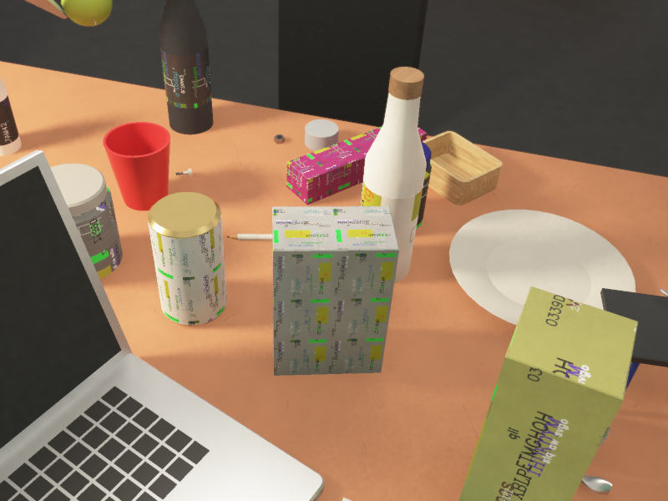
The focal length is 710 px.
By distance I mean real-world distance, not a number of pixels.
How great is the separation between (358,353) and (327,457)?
0.098m

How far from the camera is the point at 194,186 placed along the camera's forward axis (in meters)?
0.877

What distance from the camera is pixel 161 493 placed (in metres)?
0.555

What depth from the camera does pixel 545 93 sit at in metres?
2.435

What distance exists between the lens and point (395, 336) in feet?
2.321

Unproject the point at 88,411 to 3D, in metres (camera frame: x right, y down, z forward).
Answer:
(-0.210, 0.138, 0.608)

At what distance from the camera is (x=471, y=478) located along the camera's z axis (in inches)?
20.27

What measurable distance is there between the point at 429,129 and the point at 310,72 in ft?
1.413

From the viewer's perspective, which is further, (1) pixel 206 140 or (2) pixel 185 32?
(1) pixel 206 140

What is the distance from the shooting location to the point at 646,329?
0.615 meters

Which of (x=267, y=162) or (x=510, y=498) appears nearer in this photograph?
(x=510, y=498)

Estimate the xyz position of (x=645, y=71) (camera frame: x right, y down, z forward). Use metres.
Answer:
(1.144, -0.657, 2.604)

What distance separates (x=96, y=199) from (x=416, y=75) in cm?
32.7

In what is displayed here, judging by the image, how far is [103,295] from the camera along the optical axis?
62.4 cm

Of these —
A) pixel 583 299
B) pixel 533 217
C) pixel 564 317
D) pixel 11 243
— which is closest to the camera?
pixel 564 317

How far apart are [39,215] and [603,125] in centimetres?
208.8

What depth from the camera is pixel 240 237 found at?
0.801 metres

